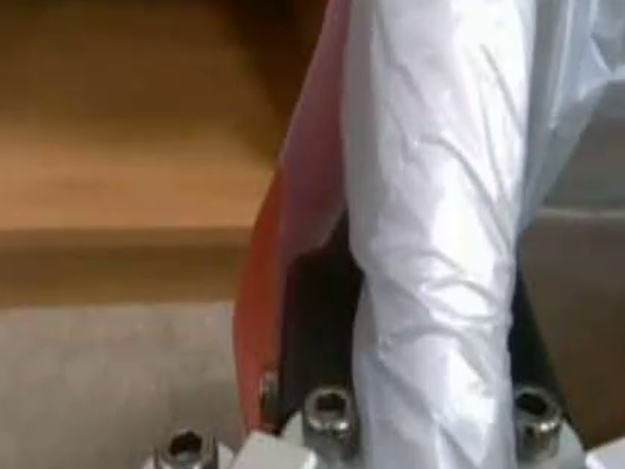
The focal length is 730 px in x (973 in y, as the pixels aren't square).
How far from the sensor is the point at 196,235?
0.443 metres

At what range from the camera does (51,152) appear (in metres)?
0.452

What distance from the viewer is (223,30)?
1.772ft

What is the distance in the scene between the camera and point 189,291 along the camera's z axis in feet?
1.591

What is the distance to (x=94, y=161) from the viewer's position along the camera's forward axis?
1.492 ft

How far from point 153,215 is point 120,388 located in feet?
0.273

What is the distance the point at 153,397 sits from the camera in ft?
1.479

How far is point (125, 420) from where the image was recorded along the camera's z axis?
44.0 centimetres

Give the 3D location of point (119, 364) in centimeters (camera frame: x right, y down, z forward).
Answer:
(-12.1, 6.1, 45.8)

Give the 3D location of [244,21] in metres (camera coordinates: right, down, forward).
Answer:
(-0.051, -0.121, 0.548)

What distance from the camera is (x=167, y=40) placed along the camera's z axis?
0.525 m

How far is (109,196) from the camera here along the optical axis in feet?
1.447

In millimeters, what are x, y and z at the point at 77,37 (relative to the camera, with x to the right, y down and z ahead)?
(-165, -104, 512)
